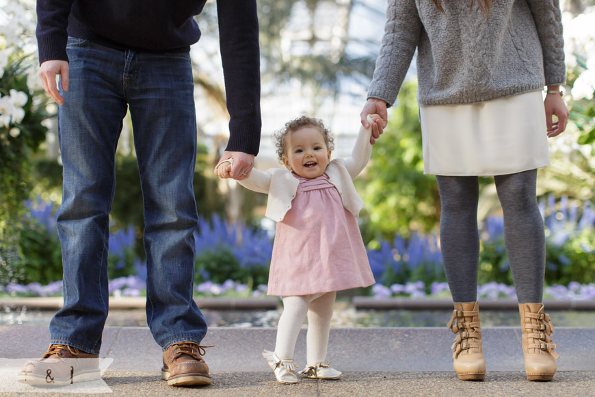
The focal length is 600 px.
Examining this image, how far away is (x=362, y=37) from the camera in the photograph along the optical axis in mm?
9305

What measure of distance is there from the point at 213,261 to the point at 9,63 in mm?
1834

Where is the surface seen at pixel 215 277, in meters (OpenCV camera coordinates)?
(-0.59, 0.56, 4.29)

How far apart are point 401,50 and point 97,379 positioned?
141cm

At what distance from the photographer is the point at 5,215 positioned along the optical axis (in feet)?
11.9

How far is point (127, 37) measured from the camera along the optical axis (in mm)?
1778

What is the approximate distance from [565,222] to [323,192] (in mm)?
3670

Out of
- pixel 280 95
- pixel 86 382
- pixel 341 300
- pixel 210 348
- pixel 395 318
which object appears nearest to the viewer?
pixel 86 382

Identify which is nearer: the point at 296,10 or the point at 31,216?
the point at 31,216

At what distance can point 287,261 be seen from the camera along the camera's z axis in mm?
1864

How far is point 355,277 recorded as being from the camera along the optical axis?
1839 mm

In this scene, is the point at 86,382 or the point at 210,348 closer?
the point at 86,382

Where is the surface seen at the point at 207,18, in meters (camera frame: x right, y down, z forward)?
(-1.16, -2.33, 7.80)

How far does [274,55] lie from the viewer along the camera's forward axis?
8203 mm

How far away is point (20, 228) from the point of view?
3883 millimetres

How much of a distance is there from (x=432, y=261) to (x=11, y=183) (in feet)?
9.29

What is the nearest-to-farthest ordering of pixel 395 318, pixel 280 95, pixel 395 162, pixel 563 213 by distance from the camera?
1. pixel 395 318
2. pixel 563 213
3. pixel 395 162
4. pixel 280 95

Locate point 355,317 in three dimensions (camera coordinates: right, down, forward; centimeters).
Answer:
(32, 65, 330)

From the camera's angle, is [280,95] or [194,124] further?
[280,95]

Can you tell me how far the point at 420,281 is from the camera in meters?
4.14

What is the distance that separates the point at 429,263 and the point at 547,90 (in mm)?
2465

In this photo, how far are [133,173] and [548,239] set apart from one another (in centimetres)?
448

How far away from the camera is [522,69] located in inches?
72.2
